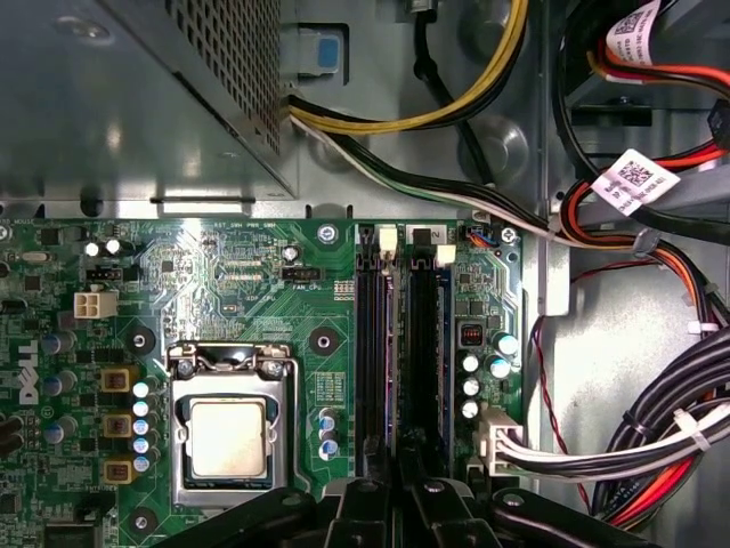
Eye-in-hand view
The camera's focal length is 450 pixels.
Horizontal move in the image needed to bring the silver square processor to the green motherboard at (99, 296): left.
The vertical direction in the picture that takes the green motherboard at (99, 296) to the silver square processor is down.
